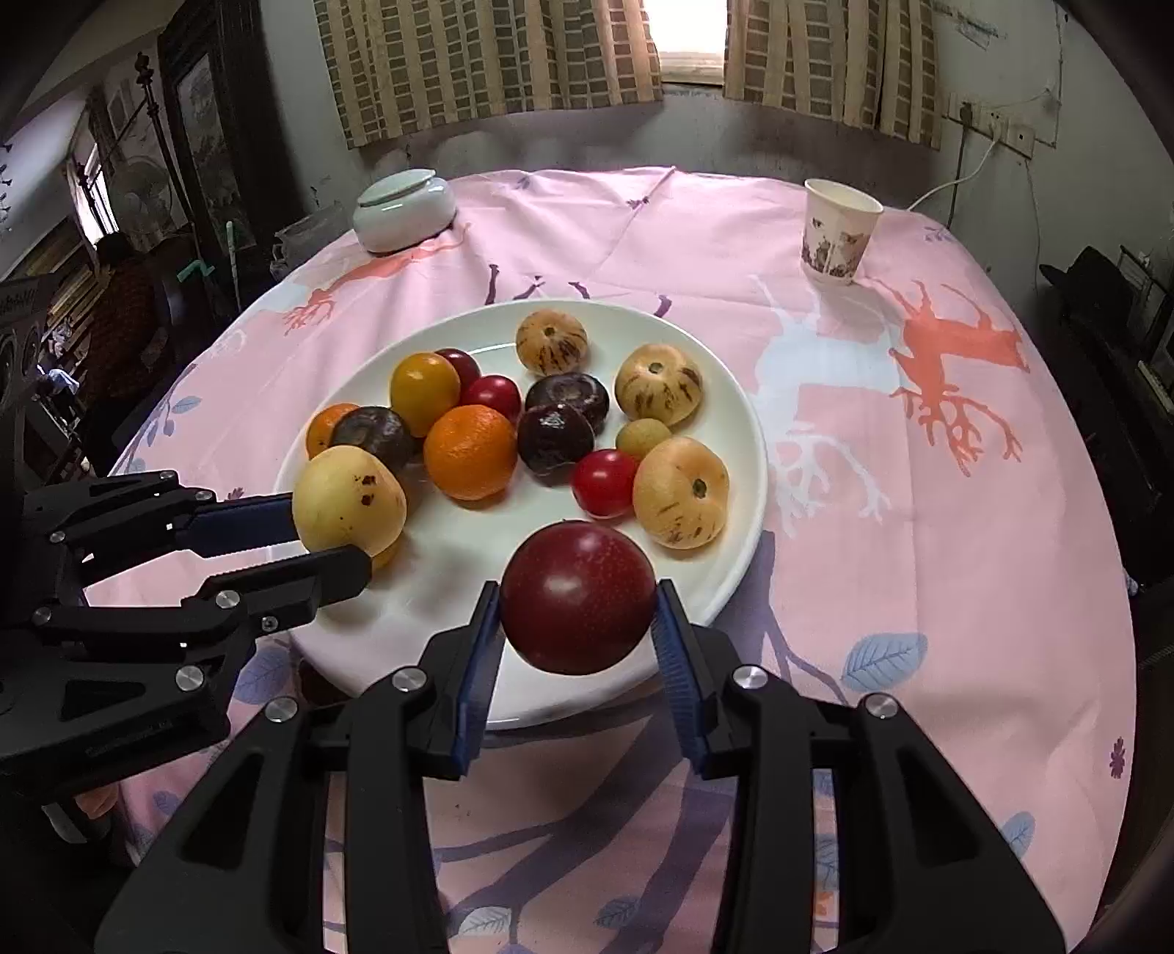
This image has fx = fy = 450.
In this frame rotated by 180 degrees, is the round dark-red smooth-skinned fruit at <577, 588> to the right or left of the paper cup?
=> right
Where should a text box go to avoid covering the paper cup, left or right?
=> left
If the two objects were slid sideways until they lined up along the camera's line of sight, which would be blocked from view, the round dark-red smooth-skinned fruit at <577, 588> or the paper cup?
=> the paper cup
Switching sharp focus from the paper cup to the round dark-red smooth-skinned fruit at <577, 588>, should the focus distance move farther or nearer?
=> nearer
